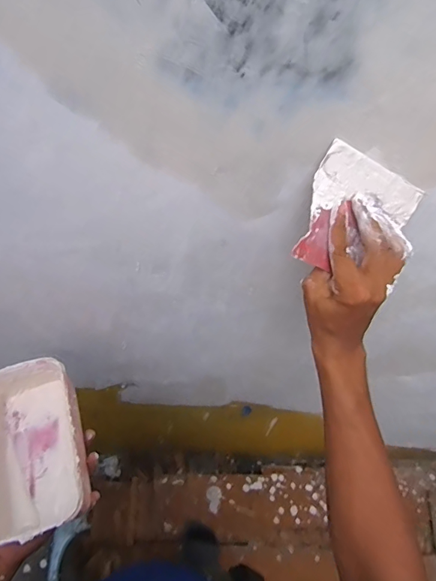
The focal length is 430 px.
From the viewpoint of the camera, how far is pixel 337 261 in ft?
1.28

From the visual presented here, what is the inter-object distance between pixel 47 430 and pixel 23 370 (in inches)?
3.39

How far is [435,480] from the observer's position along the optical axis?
5.462 ft

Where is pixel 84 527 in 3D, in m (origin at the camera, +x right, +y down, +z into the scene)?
(-0.415, 0.734, 1.354)

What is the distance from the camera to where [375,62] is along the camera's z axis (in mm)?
308

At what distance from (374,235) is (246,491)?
51.49 inches

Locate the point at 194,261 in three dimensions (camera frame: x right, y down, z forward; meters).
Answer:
(-0.029, -0.037, 0.531)

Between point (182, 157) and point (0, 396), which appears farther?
point (0, 396)

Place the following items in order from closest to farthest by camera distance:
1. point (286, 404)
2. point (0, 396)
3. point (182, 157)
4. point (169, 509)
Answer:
point (182, 157) → point (0, 396) → point (286, 404) → point (169, 509)

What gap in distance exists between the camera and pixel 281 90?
1.074 feet

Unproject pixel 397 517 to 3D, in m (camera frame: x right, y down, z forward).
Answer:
(0.154, 0.195, 0.388)

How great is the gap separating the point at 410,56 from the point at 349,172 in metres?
0.10

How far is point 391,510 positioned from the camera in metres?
0.39

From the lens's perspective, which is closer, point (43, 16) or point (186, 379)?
point (43, 16)

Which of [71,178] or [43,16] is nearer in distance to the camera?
[43,16]

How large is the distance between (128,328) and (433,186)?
46.4 centimetres

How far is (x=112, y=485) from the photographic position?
1393 mm

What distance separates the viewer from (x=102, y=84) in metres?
0.32

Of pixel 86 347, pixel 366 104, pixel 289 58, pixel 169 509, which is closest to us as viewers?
pixel 289 58

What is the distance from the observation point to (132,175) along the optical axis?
1.280 ft

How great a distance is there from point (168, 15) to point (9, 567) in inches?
22.64

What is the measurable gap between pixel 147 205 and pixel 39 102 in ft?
0.46

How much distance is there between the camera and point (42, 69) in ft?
0.98
